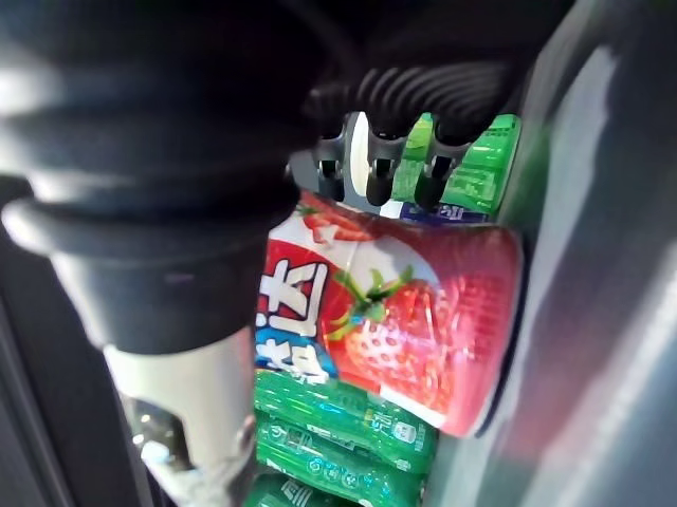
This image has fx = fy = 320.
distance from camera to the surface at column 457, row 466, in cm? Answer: 13.5 cm
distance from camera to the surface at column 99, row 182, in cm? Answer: 4.6 cm
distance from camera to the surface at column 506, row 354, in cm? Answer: 8.8 cm
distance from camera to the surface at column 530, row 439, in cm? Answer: 6.7 cm
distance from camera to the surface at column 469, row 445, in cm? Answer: 12.1 cm
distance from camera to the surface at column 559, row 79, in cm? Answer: 9.8 cm
